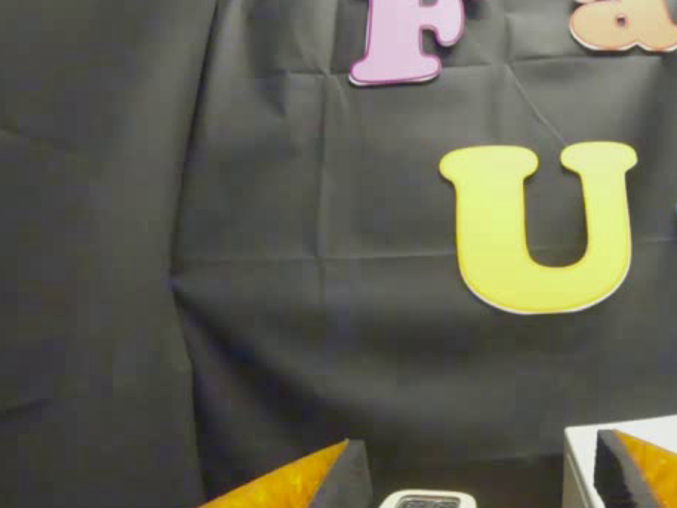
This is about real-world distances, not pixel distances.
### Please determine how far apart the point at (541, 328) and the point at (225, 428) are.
It comes to 60 centimeters.

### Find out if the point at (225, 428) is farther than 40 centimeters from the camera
Yes

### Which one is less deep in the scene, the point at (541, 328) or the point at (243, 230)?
Pretty sure it's the point at (541, 328).

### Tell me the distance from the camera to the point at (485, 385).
Maybe 72 centimeters.

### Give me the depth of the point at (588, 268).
Roughly 71 centimeters.

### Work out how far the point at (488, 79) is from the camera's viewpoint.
That's 82 centimeters.

